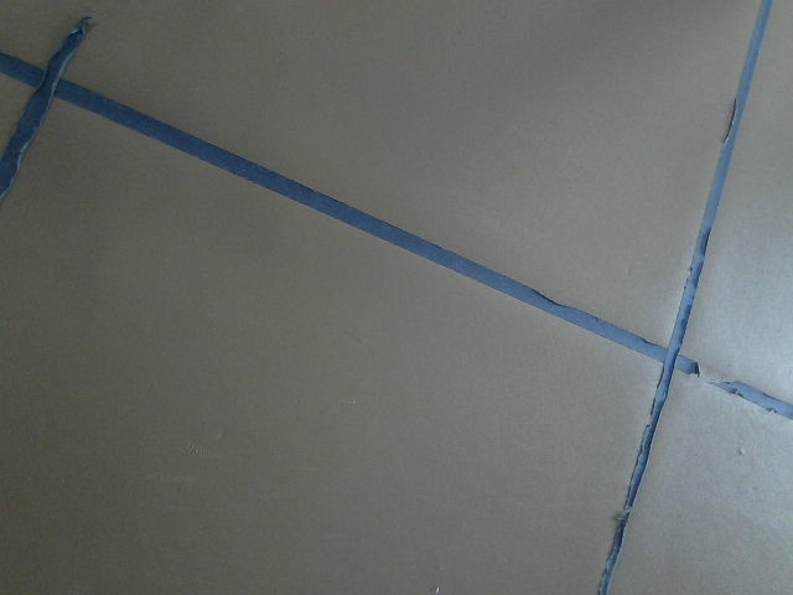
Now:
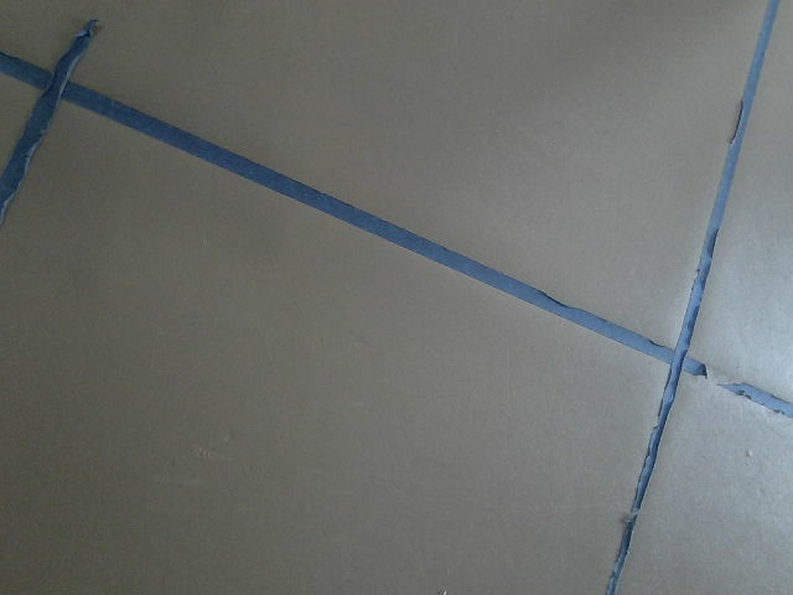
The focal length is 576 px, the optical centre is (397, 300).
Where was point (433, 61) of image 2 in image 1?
[426, 60]
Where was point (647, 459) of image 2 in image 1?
[639, 457]
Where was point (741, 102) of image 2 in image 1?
[734, 101]
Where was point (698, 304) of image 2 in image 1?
[690, 302]
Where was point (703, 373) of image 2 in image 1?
[695, 372]
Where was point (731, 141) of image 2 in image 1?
[724, 140]
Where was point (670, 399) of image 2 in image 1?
[663, 397]
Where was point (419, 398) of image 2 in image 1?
[412, 396]
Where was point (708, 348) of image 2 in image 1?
[700, 347]
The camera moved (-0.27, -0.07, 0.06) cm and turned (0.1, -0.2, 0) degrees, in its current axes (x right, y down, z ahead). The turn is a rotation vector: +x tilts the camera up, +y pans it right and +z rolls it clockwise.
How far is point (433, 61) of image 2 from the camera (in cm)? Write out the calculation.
Same point in image 1: (426, 60)
Lens distortion: small
Without the rotation = (426, 60) rotated by (-0.1, 0.2, 0) degrees = (428, 61)
Disparity in x = 428 − 433 = -5 px, too small to triangulate
Estimated depth ≈ 34.3 cm
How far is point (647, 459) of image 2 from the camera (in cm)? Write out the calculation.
Same point in image 1: (639, 457)
Lens distortion: small
Without the rotation = (639, 457) rotated by (-0.1, 0.2, 0) degrees = (641, 458)
Disparity in x = 641 − 647 = -6 px, too small to triangulate
Estimated depth ≈ 37.7 cm
